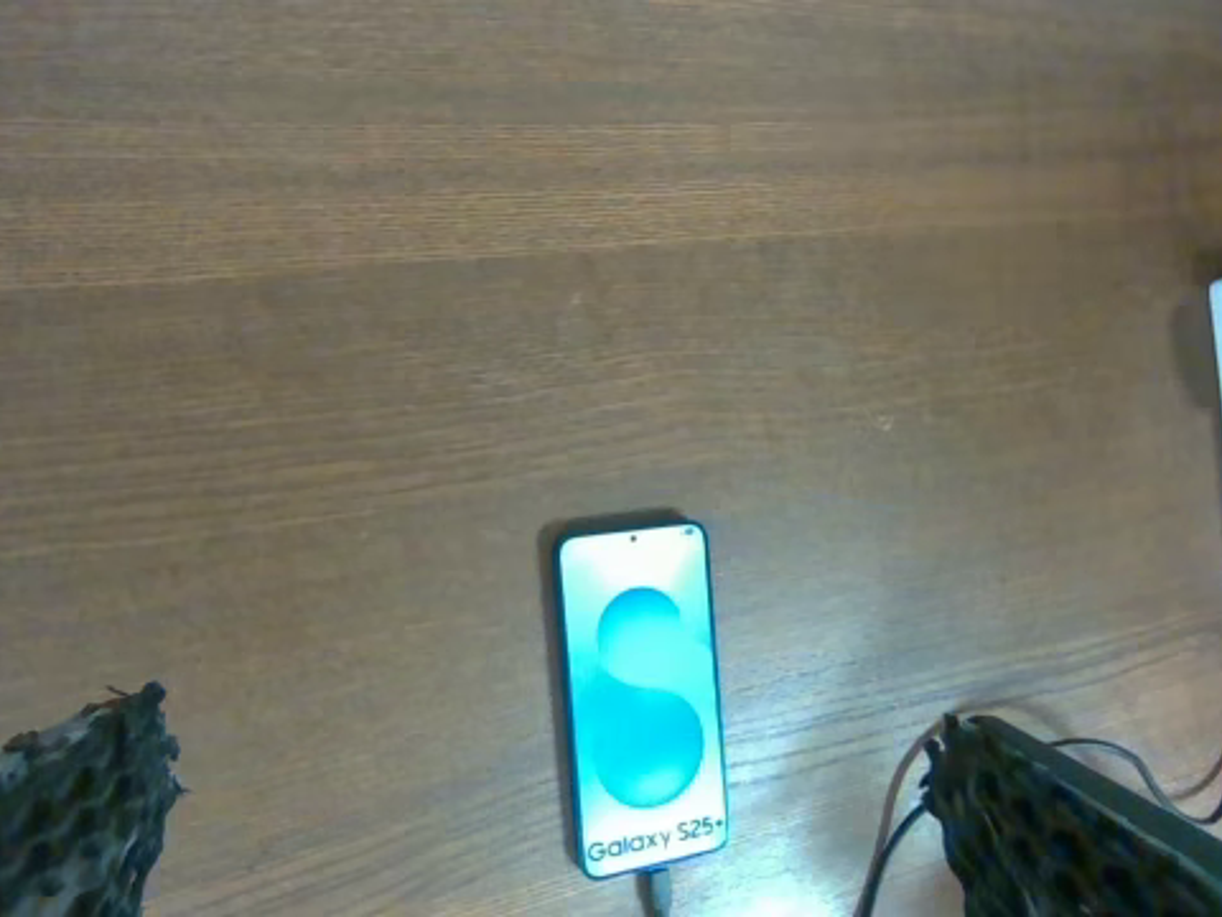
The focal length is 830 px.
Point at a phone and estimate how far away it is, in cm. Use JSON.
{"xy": [632, 574], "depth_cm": 38.0}
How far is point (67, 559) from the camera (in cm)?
31.6
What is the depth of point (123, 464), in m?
0.324
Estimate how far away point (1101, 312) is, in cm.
49.2
